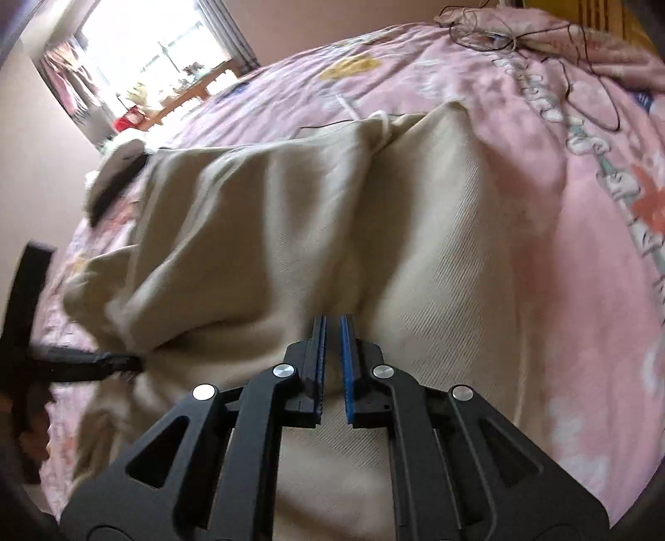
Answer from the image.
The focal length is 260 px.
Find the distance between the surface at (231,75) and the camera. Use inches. 59.4 in
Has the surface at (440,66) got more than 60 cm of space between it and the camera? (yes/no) No
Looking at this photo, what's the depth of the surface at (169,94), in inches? 52.3 in
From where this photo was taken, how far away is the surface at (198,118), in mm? 571 mm
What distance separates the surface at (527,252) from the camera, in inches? 5.2 in
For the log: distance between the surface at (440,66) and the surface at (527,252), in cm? 35.2 cm
